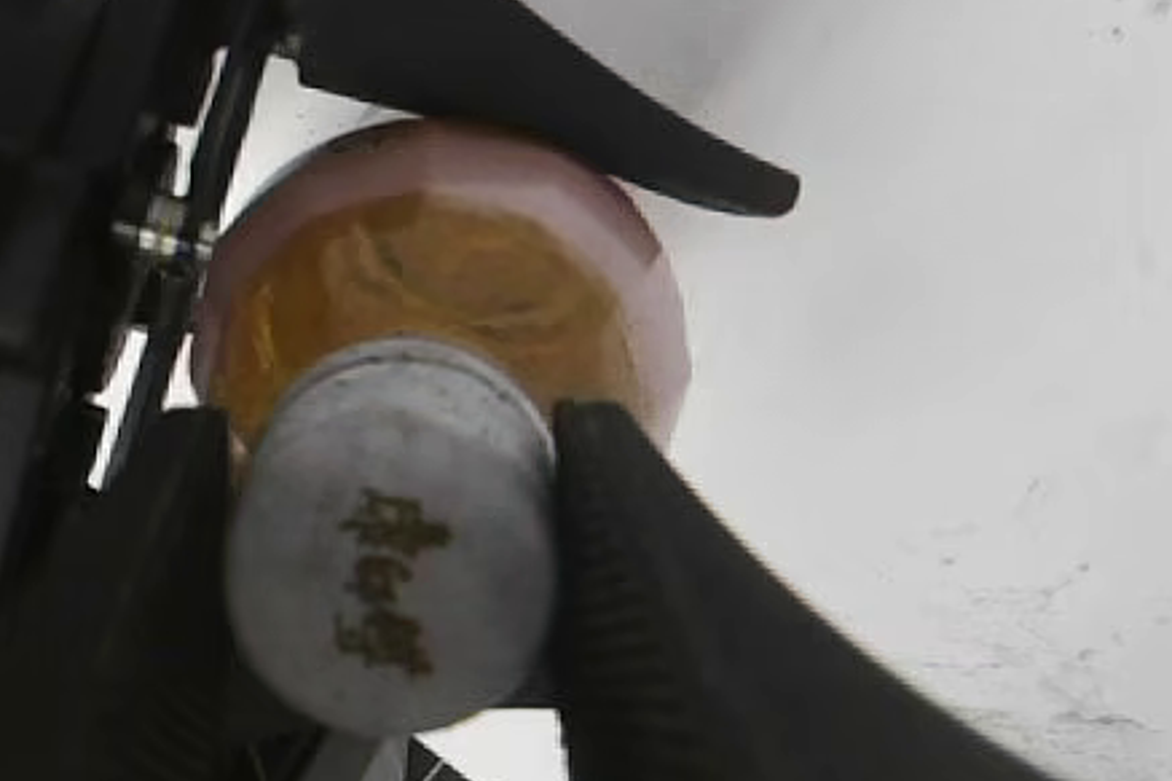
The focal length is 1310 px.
Sweeping upward from the bottom border of the picture, would the bottle at (435,280) be reached after the cap at (387,556)?
Yes

Which half of the photo should I crop off to remove the cap at (387,556), right or left?
Left

If you slide a sheet of paper up over the printed photo from its bottom edge, which of the cap at (387,556) or the bottle at (435,280) gets hidden first?
The cap

